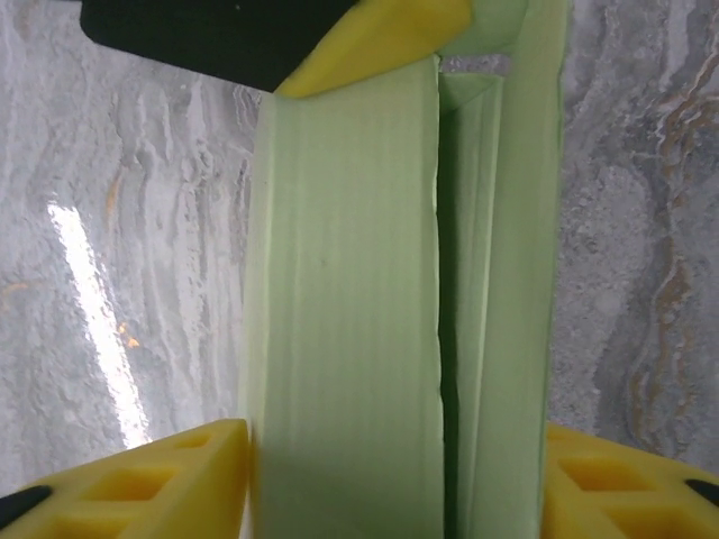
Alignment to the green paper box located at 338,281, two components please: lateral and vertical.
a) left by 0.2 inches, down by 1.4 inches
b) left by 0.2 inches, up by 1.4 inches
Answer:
b) left by 0.2 inches, up by 1.4 inches
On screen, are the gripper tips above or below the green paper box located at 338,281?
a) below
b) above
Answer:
a) below
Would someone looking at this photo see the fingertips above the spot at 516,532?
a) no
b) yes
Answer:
b) yes
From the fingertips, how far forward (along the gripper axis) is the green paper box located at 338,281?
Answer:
0.2 inches
